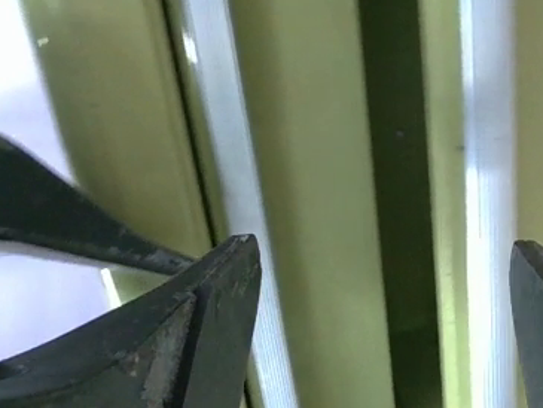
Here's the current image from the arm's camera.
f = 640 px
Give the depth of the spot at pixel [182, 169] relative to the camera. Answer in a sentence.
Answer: The distance from the camera to the spot at pixel [182, 169] comes out to 20.2 cm.
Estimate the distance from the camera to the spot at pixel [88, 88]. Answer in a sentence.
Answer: Seen from the camera, the spot at pixel [88, 88] lies at a depth of 18.7 cm.
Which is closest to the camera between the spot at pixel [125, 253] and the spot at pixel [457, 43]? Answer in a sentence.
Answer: Looking at the spot at pixel [125, 253] and the spot at pixel [457, 43], the camera sits closer to the spot at pixel [457, 43].
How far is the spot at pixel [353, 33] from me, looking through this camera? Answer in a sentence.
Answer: The spot at pixel [353, 33] appears at a camera distance of 21.1 cm.
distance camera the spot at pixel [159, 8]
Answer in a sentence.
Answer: From the lens, the spot at pixel [159, 8] is about 18.7 cm away.
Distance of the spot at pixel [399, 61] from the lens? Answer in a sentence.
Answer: Seen from the camera, the spot at pixel [399, 61] lies at a depth of 21.9 cm.
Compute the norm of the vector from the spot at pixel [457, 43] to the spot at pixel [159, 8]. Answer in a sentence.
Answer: Going straight from the spot at pixel [457, 43] to the spot at pixel [159, 8] covers 8.6 cm.
